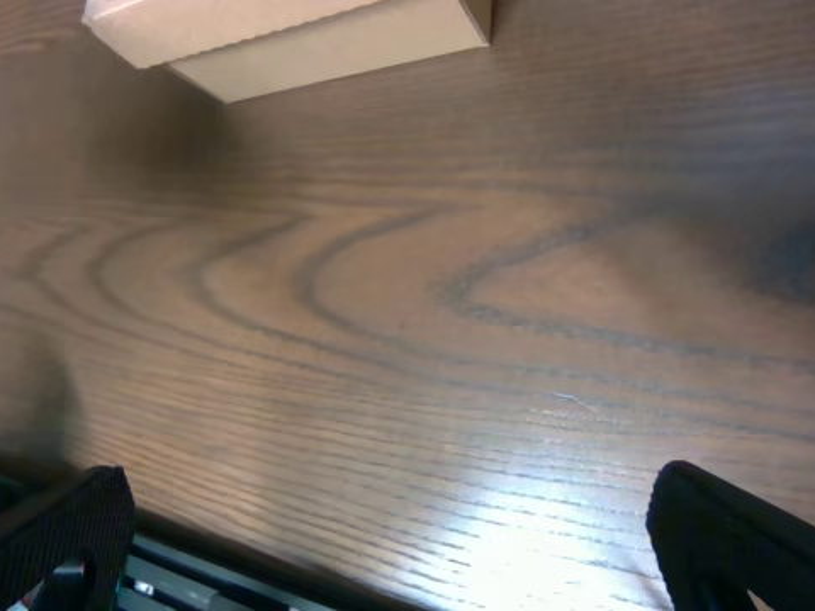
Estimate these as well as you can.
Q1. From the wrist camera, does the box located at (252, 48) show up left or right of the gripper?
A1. left

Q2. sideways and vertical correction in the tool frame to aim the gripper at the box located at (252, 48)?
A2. 7.6 cm to the left / 7.3 cm up

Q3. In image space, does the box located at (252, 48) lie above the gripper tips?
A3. yes

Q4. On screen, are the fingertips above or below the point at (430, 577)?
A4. above

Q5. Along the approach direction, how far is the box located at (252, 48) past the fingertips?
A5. 26.2 cm

